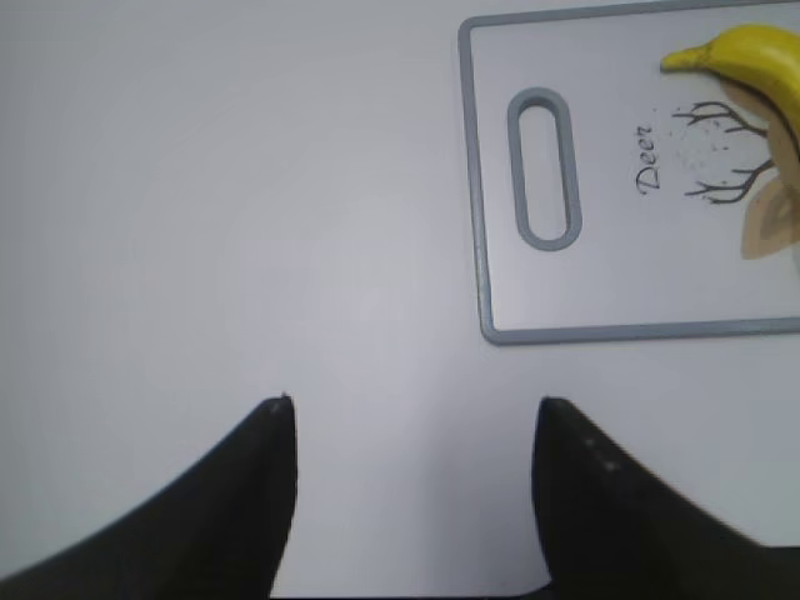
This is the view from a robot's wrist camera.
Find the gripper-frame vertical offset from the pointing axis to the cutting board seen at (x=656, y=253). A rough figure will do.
The TCP, moving up or down in the gripper's frame to center on the cutting board seen at (x=656, y=253), needs to go 4 centimeters down.
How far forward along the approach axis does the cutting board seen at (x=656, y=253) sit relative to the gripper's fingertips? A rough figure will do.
Something like 26 centimeters.
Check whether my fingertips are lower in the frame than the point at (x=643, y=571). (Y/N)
N.
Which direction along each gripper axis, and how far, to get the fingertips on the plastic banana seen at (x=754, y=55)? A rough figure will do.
Shift 21 centimeters right, 7 centimeters up and 30 centimeters forward.
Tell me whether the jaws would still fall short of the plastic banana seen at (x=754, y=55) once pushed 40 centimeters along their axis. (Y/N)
N
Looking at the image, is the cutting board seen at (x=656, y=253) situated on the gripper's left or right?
Right, as far as I can tell.
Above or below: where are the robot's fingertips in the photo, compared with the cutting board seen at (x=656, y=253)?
The robot's fingertips appear below the cutting board seen at (x=656, y=253) in the photo.
